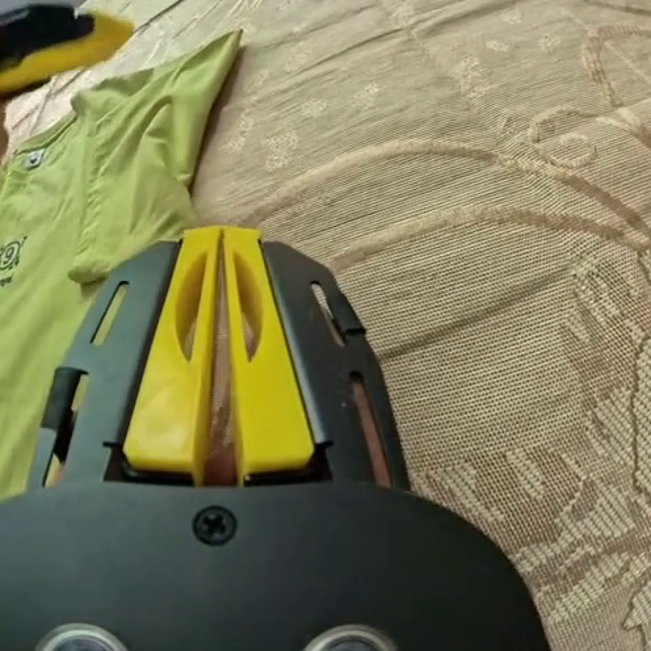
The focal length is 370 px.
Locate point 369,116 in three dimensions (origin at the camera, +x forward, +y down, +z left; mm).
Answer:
(213, -131, -34)

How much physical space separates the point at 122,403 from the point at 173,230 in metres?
0.20

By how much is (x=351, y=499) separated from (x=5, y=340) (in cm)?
37.7

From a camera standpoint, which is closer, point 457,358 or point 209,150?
point 457,358

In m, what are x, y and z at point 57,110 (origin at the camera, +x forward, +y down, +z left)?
(0.434, -0.359, 0.448)

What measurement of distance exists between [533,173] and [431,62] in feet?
0.38

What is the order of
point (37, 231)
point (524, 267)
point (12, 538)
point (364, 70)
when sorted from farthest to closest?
point (37, 231)
point (364, 70)
point (524, 267)
point (12, 538)

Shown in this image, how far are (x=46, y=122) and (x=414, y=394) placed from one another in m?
0.69

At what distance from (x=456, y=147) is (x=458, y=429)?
0.14 meters

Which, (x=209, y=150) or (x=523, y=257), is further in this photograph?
(x=209, y=150)

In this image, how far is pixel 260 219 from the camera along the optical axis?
215 millimetres

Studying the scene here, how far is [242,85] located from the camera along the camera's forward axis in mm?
268

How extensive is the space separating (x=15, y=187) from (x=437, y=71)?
573 millimetres

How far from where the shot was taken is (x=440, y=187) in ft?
0.60

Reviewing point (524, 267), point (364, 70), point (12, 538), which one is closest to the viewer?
point (12, 538)

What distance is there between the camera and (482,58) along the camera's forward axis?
7.83 inches

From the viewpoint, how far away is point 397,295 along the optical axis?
17.5 centimetres

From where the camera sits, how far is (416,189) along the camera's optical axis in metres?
0.19

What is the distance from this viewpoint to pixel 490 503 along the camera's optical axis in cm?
13.6

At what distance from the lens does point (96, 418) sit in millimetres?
61

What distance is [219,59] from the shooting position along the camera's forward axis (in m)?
0.27

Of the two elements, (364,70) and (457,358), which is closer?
(457,358)

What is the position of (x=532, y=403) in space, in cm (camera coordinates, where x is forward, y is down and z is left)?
(14.2, 3.4, -8.5)
